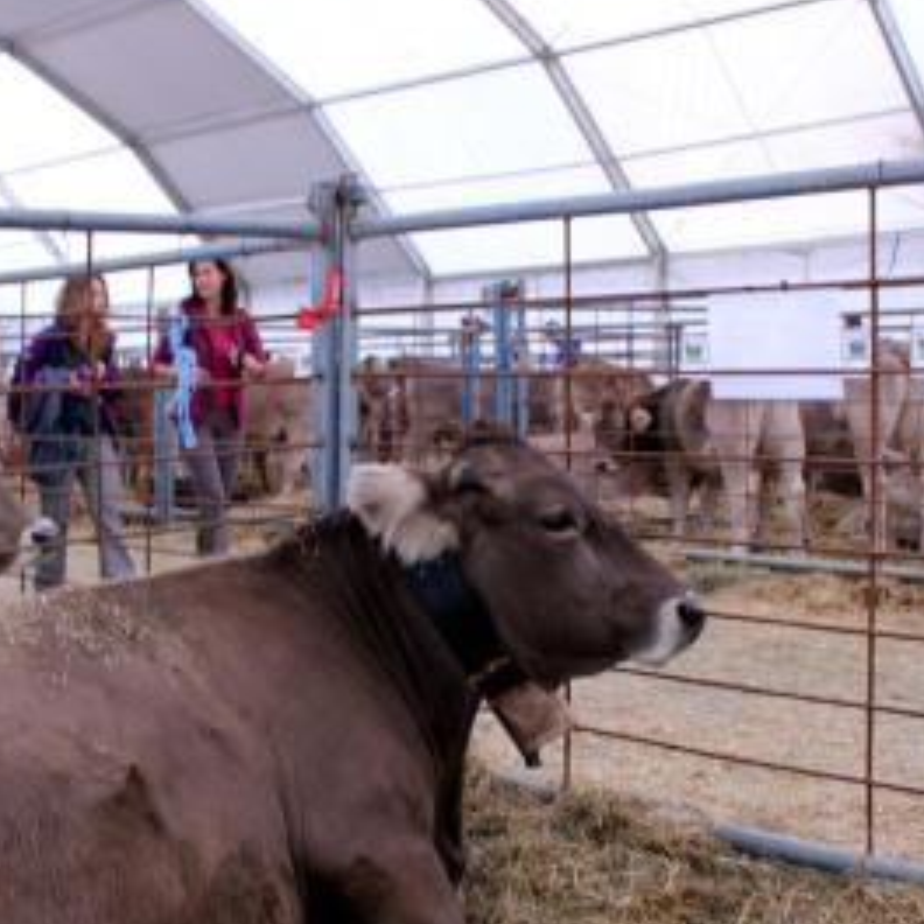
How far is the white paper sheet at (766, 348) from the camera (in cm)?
439.1
